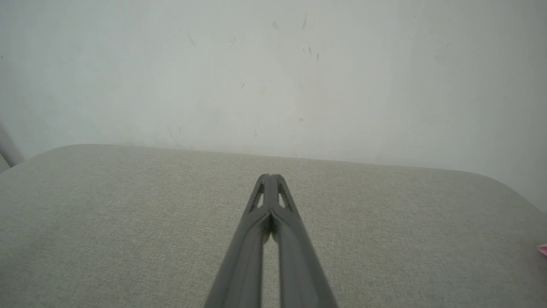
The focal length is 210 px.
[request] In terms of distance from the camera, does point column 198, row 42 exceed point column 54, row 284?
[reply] Yes.
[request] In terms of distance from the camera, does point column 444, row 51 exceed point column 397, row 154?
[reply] No.
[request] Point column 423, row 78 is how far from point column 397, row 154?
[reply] Approximately 20.2 cm.
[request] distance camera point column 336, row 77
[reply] Approximately 48.9 cm.
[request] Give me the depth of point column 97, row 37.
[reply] Roughly 52.2 cm from the viewpoint.
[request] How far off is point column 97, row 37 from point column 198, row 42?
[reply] It comes to 27.8 cm.
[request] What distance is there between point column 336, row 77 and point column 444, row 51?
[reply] Approximately 22.4 cm.
